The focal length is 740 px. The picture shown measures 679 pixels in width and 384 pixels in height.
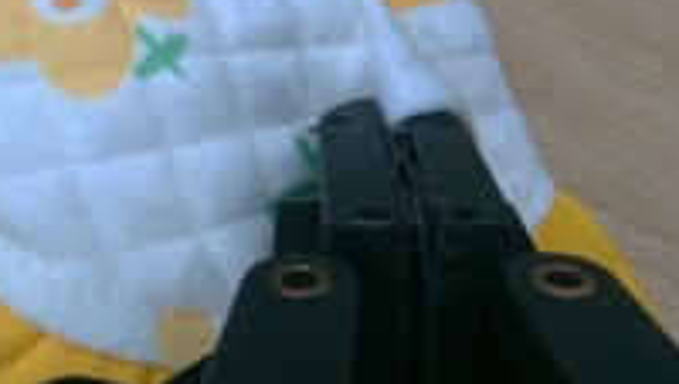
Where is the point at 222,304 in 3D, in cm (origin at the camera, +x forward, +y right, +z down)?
(9.3, -1.5, 1.4)

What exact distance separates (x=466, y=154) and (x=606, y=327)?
0.095ft

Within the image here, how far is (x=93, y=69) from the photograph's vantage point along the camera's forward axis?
8.9 cm

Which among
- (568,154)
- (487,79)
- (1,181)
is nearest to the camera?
(1,181)

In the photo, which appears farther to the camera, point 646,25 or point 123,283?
point 646,25

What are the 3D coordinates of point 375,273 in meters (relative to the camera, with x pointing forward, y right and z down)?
(0.078, 0.004, 0.008)

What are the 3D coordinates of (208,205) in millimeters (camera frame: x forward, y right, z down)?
(92, -16, 1)

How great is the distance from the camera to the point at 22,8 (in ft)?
0.30

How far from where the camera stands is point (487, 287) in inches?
3.02

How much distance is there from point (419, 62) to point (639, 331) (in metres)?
0.05

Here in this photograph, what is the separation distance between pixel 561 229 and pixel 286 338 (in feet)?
0.20

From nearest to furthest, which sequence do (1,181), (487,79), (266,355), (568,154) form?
(266,355) < (1,181) < (487,79) < (568,154)

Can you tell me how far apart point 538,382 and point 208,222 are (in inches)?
1.78

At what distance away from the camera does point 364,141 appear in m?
0.09

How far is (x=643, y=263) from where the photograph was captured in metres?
0.14

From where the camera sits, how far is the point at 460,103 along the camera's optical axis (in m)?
0.10

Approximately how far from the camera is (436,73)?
10.2cm

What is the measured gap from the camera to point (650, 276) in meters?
0.14

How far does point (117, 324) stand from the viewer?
0.09 m

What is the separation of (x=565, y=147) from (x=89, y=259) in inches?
3.92

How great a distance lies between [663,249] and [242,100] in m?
0.09

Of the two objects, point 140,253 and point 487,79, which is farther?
point 487,79

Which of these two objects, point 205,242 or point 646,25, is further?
point 646,25
